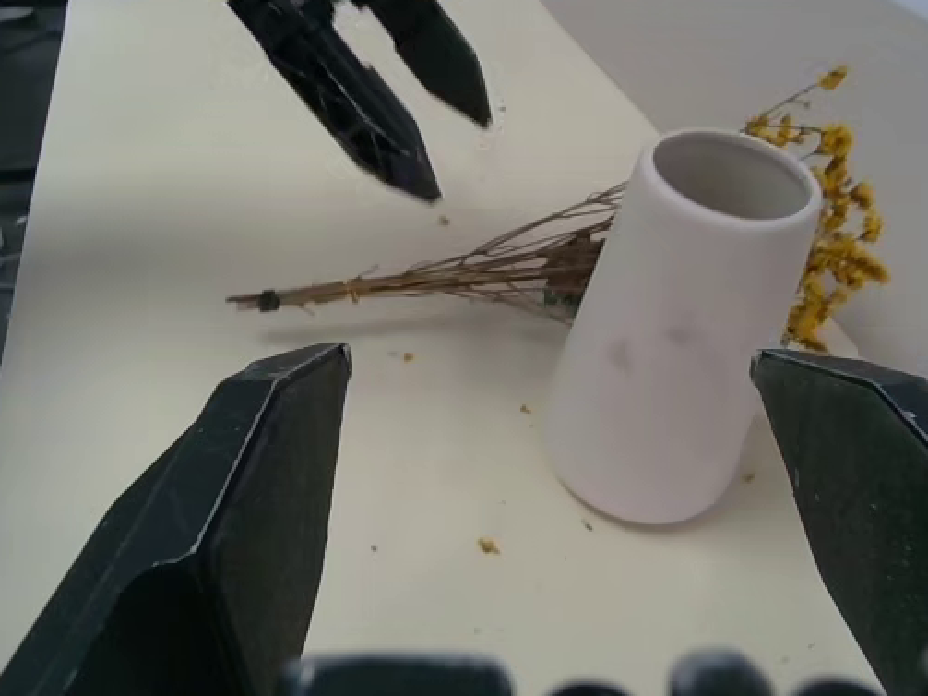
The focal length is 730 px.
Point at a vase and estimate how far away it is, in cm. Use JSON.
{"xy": [654, 399], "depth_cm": 24.2}
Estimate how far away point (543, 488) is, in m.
0.29
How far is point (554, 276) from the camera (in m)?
0.35
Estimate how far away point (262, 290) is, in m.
0.35
